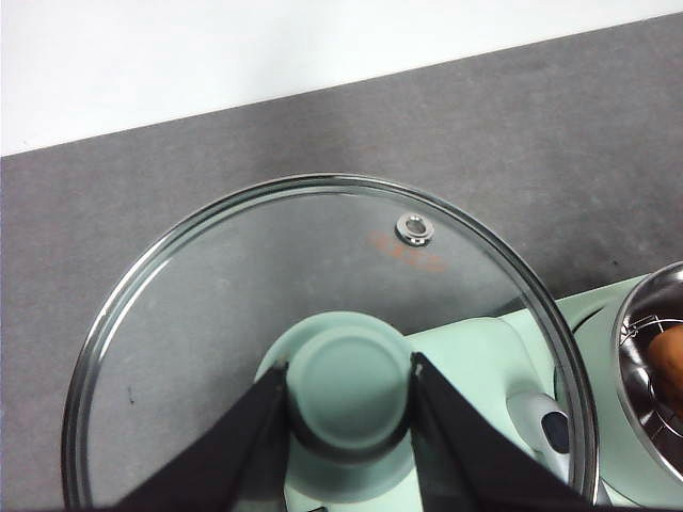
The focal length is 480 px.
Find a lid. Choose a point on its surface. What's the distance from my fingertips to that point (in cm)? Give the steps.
Where the fingertips would meet: at (353, 372), depth: about 12.3 cm
Lid: at (172, 322), depth: about 44.1 cm
Forward = object depth - fingertip depth = 44.1 - 12.3 = 31.8 cm
Right of the fingertips: about -16.2 cm
Down from the fingertips: about 3.1 cm
Distance = sqrt(forward^2 + right^2 + down^2) = sqrt(31.8^2 + (-16.2)^2 + 3.1^2) = 35.8 cm
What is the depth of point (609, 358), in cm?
29.2
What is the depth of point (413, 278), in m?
0.453
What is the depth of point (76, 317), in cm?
43.9
